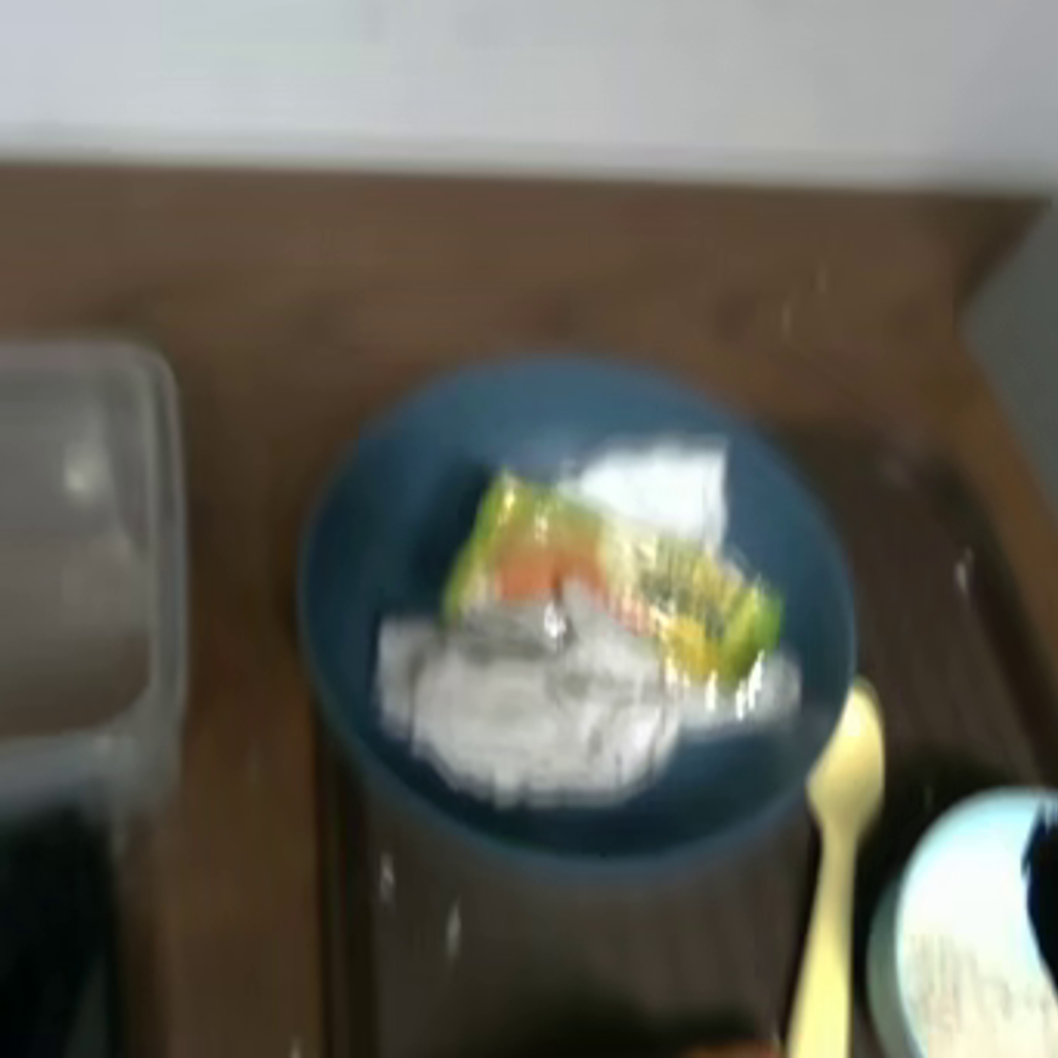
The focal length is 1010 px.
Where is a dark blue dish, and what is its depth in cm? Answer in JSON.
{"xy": [511, 412], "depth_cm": 40.6}
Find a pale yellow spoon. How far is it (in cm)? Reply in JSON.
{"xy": [849, 774], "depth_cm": 38.1}
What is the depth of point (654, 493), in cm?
41.1
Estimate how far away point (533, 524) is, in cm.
36.0
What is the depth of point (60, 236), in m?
0.450
